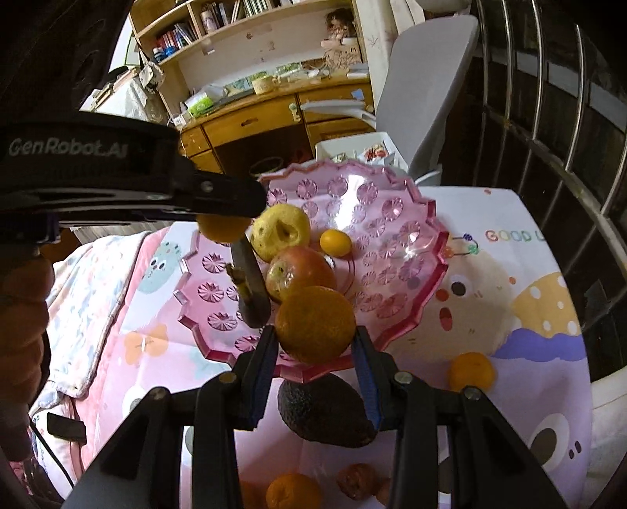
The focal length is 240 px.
Q: To crop the avocado out of this picture while leaving the mandarin at (471, 371) in, which edge, left or right, should the crop come from? Format: JSON
A: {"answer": "left"}
Q: Looking at a transparency of this image from its reverse side, is the mandarin at (471, 371) to the left or right? Format: JSON
A: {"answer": "left"}
Q: After a quarter turn clockwise of the image, which of the orange at (316, 323) or the avocado lies closer to the right edge? Format: JSON
A: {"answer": "the orange"}
Q: After rotating the image 180 degrees, would the avocado be shown higher than the orange at (316, 323)? Format: JSON
A: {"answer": "yes"}
